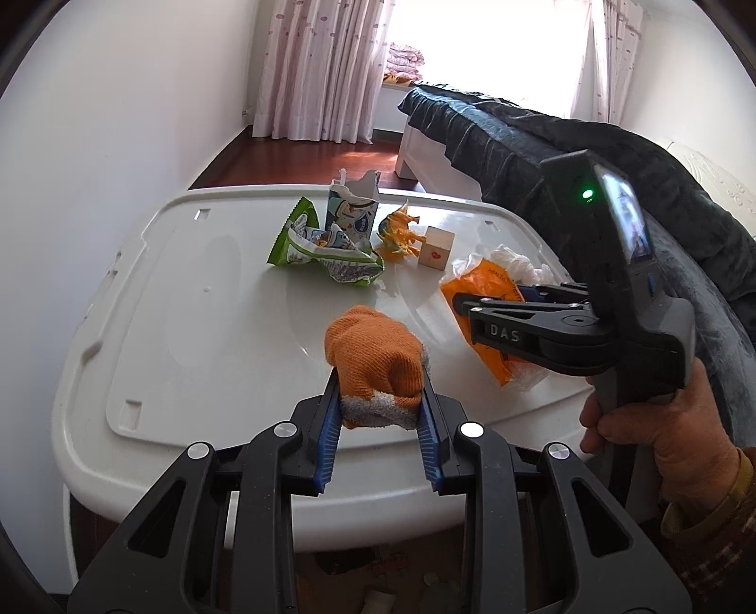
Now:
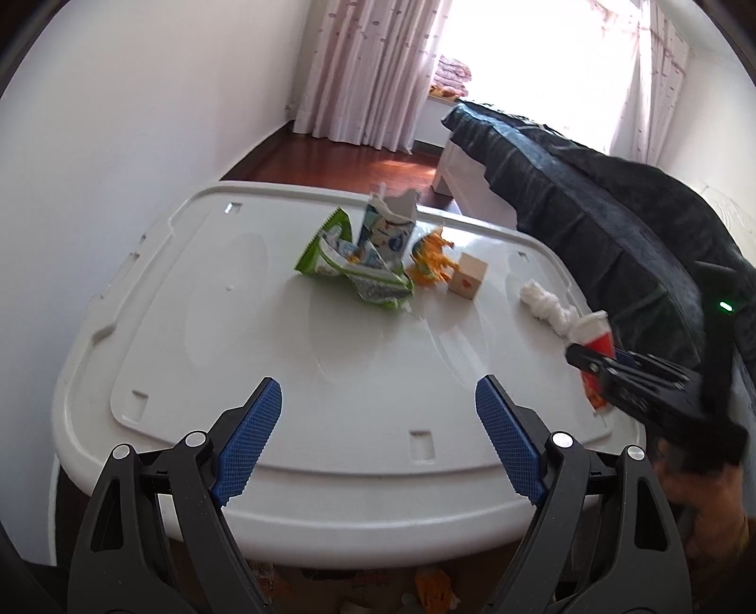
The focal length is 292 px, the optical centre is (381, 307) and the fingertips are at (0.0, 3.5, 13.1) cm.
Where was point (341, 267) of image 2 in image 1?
[311, 252]
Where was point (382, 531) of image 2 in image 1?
[382, 502]
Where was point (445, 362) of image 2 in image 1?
[425, 333]
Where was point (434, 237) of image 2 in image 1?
[399, 215]
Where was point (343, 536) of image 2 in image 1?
[344, 511]
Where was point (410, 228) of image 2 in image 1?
[373, 208]
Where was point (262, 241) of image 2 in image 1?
[234, 241]
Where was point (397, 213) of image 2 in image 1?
[360, 195]
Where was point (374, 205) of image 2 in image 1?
[336, 190]
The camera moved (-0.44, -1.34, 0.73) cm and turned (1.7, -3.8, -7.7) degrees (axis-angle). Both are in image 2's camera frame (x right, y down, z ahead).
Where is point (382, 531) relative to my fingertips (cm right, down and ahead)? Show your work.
Match in image 1: (382, 502)
Lens distortion: too large to triangulate
Depth ≈ 14.4 cm
Right of the camera ≈ 0.1 cm
Down from the camera ≈ 14.2 cm
Offset = (right, down, depth) − fingertips = (0.1, 14.2, 14.4) − (0.0, 3.5, 13.1) = (0.1, 10.7, 1.3) cm
Would the fingertips close on that exact spot? no
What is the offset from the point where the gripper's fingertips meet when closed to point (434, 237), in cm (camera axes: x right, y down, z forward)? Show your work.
Match in image 1: (399, 215)
Lens distortion: small
With the camera's turn undone = (399, 215) rotated by (-1.7, 3.8, 7.7) degrees = (430, 228)
Parallax in y = 228 − 237 = -9 px, too small to triangulate
Depth ≈ 32.6 cm
Right of the camera ≈ 6.2 cm
Down from the camera ≈ -8.0 cm
Offset = (right, down, depth) − fingertips = (6.2, -8.0, 32.6) − (0.0, 3.5, 13.1) = (6.2, -11.5, 19.5) cm
Would the fingertips close on that exact spot? no
